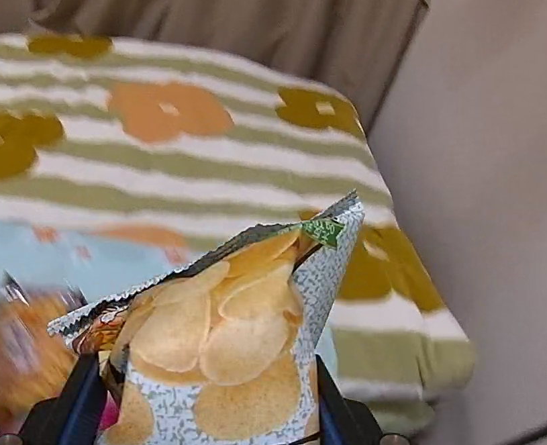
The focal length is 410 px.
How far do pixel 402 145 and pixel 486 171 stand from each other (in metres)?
0.404

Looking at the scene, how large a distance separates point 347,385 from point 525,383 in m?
0.354

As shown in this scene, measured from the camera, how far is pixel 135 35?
4.255 ft

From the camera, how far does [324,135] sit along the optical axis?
99.6cm

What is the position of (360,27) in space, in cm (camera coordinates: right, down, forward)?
(30.6, -63.8, 123.8)

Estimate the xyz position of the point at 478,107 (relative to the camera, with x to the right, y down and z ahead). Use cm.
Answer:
(48.7, -27.2, 85.7)

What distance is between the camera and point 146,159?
0.768 m

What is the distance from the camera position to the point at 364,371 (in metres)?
0.522

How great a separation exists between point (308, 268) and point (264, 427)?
46 mm

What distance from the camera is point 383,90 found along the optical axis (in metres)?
1.316

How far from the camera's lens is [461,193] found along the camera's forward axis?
88.7 centimetres

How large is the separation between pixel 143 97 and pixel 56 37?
0.455 metres

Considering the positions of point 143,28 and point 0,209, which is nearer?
point 0,209

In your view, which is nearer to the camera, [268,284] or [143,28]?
[268,284]

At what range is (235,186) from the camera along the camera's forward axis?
77.6 centimetres

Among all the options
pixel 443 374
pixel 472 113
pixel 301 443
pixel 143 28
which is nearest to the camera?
pixel 301 443

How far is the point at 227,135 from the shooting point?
0.896m
